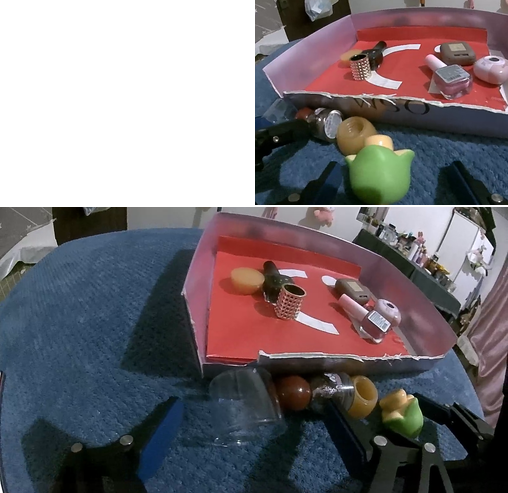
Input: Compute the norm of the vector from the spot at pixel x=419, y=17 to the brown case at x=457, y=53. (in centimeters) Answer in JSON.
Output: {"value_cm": 12}
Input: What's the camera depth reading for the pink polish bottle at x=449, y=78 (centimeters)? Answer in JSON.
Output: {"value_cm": 16}
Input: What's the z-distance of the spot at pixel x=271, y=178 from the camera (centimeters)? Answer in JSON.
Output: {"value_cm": 13}
